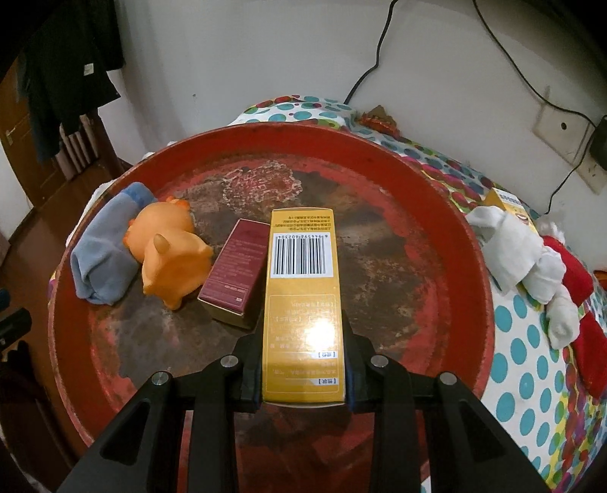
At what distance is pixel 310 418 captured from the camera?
0.11m

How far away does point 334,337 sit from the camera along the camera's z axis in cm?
8.1

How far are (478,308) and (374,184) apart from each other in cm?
15.9

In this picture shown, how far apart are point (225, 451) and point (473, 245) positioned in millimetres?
178

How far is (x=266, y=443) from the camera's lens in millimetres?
96

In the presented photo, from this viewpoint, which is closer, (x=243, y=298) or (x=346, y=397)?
(x=346, y=397)

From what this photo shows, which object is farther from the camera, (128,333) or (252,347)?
(128,333)

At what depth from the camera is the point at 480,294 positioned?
0.12 meters

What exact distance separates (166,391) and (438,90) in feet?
1.34

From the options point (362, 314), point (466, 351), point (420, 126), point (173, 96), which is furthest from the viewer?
point (173, 96)

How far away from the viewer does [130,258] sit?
14.1cm

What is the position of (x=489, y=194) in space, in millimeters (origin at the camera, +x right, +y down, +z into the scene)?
(226, -76, 209)

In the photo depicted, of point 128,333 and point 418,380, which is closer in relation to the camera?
point 418,380

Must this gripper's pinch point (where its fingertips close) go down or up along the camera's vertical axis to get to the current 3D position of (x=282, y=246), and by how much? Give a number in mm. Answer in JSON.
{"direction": "up", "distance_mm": 41}

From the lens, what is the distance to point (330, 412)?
0.356ft

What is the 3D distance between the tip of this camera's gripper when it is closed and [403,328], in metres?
0.07

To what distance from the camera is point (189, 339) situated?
0.13 m

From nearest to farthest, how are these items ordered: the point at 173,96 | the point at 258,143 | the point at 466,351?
the point at 466,351 < the point at 258,143 < the point at 173,96

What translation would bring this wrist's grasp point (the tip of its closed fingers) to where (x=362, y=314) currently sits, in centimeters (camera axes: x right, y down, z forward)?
(3.8, 0.1, 1.6)

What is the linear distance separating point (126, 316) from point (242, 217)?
126 millimetres

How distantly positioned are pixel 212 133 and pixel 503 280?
1.062ft

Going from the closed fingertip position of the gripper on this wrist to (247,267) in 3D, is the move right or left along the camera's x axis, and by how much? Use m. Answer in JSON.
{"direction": "left", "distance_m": 0.032}

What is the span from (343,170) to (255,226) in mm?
139

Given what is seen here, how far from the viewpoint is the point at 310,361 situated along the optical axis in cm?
7.6

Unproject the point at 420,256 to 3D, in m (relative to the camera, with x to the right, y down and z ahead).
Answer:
(0.096, -0.001, 0.174)

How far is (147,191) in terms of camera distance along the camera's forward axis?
0.16 m

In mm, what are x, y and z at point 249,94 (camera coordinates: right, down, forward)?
(-119, -355, 412)
